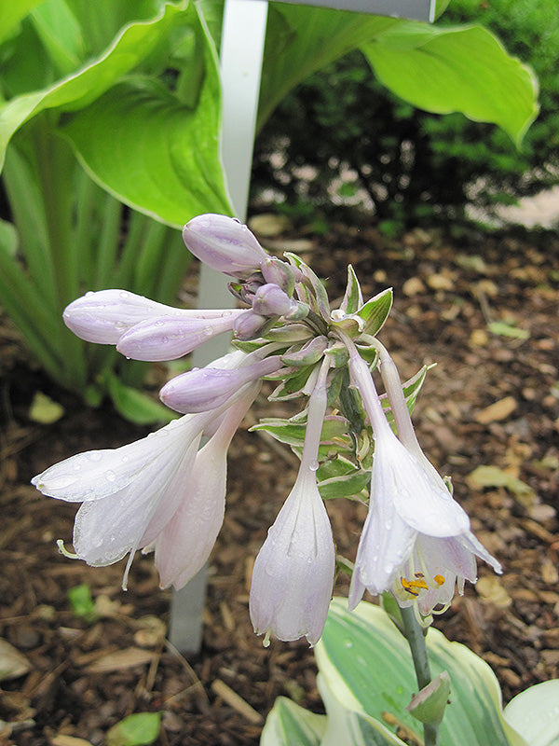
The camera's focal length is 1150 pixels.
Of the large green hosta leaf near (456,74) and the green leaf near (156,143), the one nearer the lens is the green leaf.
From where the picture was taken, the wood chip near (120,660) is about 67.7 centimetres away.
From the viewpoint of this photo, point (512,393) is 89.9 centimetres away.
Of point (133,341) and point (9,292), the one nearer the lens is point (133,341).
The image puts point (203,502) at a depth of 42.5 centimetres.
